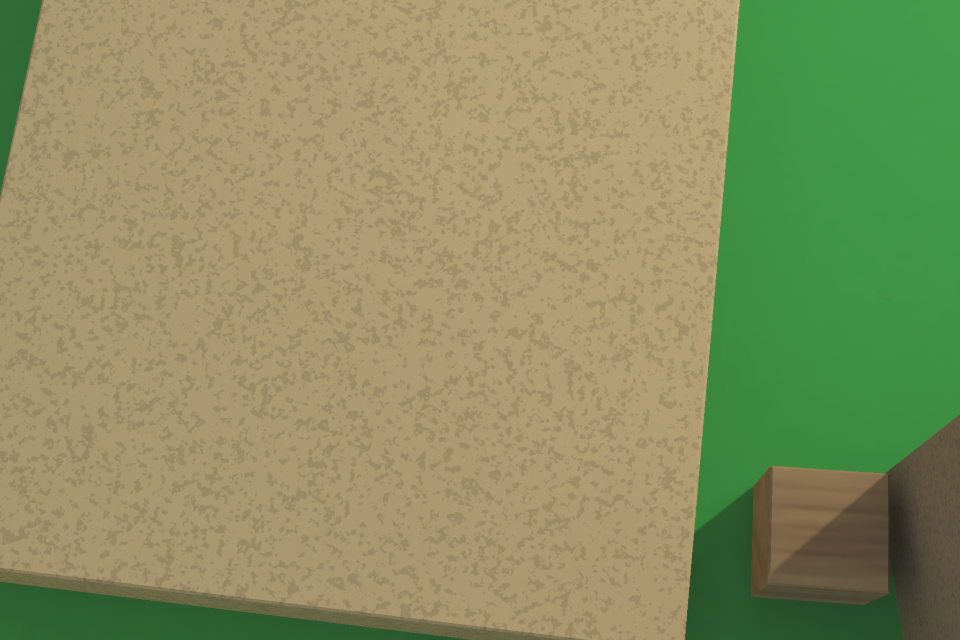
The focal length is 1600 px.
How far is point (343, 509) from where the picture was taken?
0.468m

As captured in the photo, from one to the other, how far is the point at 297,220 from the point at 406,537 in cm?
10.4

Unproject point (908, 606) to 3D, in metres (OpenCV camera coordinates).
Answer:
(0.131, 0.087, 0.488)

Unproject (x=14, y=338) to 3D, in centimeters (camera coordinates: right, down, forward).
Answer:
(-14.1, 0.6, 48.4)

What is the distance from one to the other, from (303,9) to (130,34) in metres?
0.056

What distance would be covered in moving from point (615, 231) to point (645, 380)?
0.048 metres

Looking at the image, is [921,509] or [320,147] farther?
[320,147]

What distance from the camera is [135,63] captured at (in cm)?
50.8

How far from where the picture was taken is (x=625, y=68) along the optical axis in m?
0.505

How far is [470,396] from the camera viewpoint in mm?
477

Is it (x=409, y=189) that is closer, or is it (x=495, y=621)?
(x=495, y=621)

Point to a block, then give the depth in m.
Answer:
[821, 535], 0.472 m

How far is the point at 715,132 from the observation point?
49.9 cm

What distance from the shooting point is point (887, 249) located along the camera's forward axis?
53.3 centimetres

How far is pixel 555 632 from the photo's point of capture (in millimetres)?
458

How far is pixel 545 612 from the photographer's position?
0.459 m

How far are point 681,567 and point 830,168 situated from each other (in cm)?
15.8
